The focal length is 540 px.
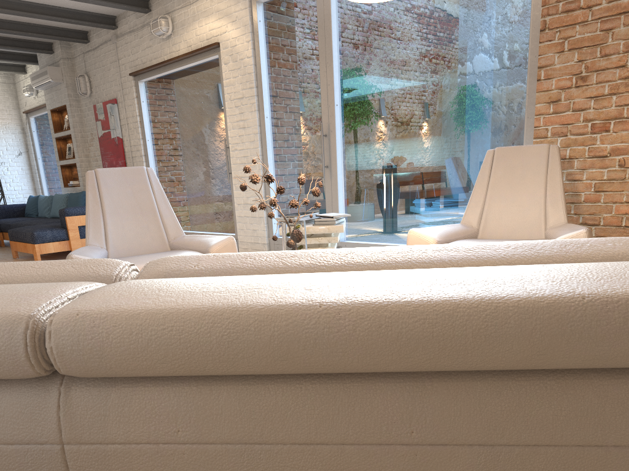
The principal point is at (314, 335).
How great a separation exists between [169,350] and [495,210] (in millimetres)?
3318

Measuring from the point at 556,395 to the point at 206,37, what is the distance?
6.46 metres

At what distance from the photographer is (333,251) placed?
0.89m

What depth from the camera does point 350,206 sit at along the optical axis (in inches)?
204

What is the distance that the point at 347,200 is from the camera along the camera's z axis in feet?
17.0

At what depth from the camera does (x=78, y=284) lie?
0.80 m

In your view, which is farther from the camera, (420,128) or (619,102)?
(420,128)

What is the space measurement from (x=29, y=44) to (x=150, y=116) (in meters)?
2.61

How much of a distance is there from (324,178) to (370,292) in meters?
4.77

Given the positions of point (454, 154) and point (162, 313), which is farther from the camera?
point (454, 154)

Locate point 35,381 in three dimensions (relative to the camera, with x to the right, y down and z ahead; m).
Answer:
(-0.37, 0.06, 0.71)

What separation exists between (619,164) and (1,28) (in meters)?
7.65

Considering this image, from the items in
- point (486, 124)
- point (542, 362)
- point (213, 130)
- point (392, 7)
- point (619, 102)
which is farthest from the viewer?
point (213, 130)

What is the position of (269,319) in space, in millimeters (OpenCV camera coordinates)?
(-53, -18, 625)

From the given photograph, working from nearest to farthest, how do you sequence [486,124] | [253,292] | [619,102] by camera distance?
1. [253,292]
2. [619,102]
3. [486,124]

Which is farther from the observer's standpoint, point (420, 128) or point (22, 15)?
point (22, 15)

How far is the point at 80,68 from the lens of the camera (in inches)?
322

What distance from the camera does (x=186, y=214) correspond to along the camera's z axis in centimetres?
725

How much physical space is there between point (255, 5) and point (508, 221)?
3659mm

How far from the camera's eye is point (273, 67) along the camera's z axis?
5.48 metres

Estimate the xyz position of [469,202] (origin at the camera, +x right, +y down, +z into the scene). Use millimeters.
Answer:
(1049, -902, 3622)

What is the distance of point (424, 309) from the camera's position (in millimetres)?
611

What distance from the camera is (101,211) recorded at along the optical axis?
11.8 ft
